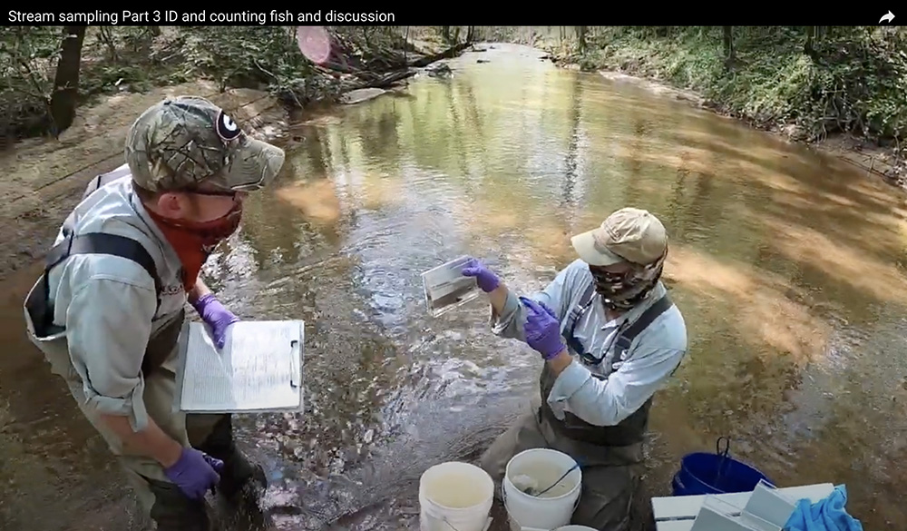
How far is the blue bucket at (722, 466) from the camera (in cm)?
266.4
